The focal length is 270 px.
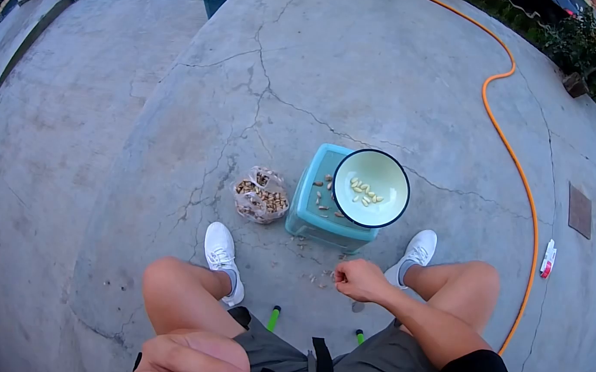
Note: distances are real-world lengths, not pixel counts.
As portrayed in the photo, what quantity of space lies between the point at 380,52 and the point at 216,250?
3.823ft

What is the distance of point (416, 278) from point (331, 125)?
0.671 m

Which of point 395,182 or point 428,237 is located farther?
point 428,237

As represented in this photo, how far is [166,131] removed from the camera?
1039 mm

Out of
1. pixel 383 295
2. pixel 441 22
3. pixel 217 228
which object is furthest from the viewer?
pixel 441 22

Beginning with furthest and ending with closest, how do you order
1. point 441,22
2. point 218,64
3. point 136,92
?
point 136,92 → point 441,22 → point 218,64

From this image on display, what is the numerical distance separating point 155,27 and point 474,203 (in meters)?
2.804

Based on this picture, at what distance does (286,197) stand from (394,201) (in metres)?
0.419

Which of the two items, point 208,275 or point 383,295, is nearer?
point 383,295

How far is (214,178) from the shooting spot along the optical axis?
978 mm

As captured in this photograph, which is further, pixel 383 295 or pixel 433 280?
pixel 433 280

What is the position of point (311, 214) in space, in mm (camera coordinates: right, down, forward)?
(34, 72, 679)

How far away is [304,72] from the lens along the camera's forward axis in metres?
1.123

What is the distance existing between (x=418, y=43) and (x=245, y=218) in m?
1.275

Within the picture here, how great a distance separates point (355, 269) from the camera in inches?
19.30

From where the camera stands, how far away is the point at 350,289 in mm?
478

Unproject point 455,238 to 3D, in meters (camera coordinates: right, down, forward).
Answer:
(0.653, 0.227, 0.959)

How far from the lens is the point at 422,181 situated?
39.27 inches

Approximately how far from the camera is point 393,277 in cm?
83.5

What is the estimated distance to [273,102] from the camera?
1072 millimetres

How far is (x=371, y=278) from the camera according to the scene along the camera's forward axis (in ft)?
1.542

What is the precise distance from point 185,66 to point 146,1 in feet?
7.326

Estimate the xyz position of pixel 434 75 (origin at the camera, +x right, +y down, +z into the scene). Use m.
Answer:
(0.697, -0.569, 1.159)
